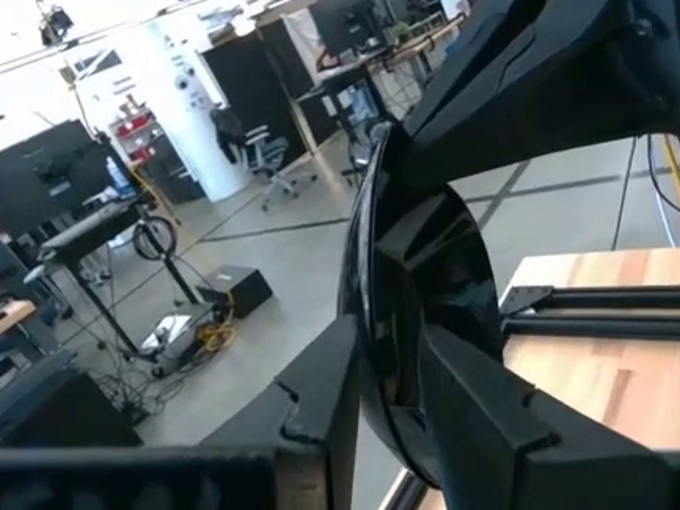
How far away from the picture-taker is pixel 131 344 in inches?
126.85

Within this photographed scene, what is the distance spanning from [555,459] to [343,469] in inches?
1.39

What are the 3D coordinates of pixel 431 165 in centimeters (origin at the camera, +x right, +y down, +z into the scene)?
(2.6, -2.6, 14.6)

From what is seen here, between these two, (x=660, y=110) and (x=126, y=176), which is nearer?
(x=660, y=110)

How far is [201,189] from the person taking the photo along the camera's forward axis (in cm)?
580.7

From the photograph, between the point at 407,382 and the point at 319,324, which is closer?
the point at 407,382

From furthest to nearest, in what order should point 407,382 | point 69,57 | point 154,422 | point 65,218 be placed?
point 69,57 > point 65,218 > point 154,422 > point 407,382

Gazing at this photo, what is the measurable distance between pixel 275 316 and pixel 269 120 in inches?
101.45

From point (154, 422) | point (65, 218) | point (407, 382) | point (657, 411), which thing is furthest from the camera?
point (65, 218)

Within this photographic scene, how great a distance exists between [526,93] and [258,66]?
16.857 feet

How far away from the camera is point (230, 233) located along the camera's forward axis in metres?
5.158

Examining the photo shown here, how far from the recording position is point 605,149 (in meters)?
3.065

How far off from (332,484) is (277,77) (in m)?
5.178

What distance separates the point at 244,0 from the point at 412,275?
5.834m

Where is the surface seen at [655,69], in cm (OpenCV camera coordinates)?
(7.8, -4.6, 12.4)

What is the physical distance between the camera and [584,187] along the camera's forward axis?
109.46 inches

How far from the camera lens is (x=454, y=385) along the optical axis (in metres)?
0.080

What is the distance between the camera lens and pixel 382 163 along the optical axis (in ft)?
0.475

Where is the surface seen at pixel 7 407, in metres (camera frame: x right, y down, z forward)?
(-1.523, 0.696, 2.307)

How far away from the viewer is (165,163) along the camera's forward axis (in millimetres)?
5598

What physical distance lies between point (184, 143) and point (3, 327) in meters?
3.508

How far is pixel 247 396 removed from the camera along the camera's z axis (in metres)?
2.518

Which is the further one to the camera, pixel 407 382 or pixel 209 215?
pixel 209 215
